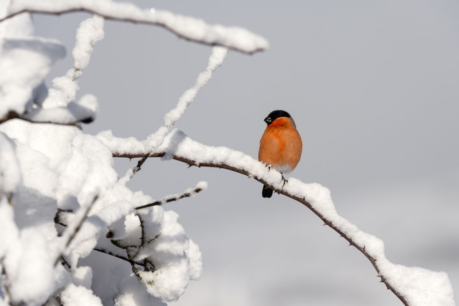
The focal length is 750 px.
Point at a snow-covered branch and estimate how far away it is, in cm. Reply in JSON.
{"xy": [178, 196], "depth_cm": 120.0}
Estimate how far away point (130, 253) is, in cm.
144.9
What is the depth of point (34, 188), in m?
1.24
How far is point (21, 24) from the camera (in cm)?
118.6
